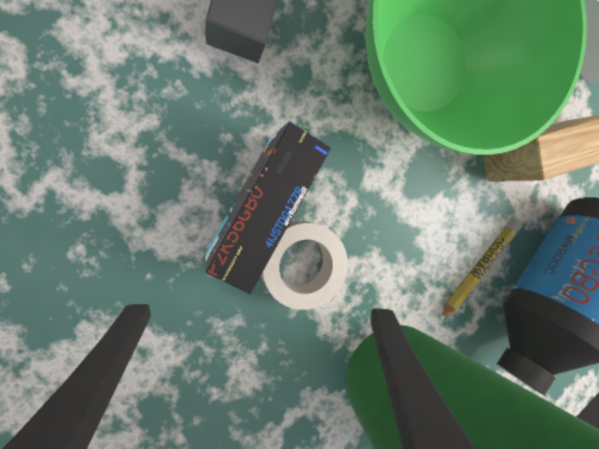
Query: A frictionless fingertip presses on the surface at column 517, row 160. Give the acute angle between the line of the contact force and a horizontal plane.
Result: about 0 degrees
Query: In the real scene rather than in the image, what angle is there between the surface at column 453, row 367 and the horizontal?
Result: about 86 degrees
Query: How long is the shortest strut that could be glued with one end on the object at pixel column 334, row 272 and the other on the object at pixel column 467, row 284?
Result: about 8 centimeters
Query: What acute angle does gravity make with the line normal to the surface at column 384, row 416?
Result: about 86 degrees
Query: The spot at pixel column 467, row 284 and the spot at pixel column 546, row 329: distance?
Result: about 5 centimeters
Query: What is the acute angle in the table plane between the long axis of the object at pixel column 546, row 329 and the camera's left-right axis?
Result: about 54 degrees
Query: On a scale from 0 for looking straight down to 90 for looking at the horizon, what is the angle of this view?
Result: about 15 degrees
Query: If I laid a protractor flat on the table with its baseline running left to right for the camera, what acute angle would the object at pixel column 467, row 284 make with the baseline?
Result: about 48 degrees
